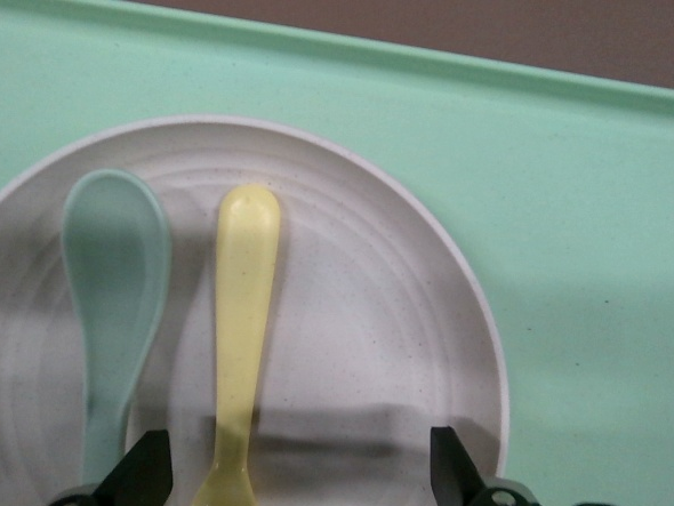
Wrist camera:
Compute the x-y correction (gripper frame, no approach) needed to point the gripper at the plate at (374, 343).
Right 2.7 centimetres, up 3.4 centimetres.

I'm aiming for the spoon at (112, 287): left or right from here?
Left.

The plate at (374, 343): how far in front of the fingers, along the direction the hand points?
Approximately 0.6 centimetres.

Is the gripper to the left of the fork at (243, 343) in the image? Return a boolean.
False

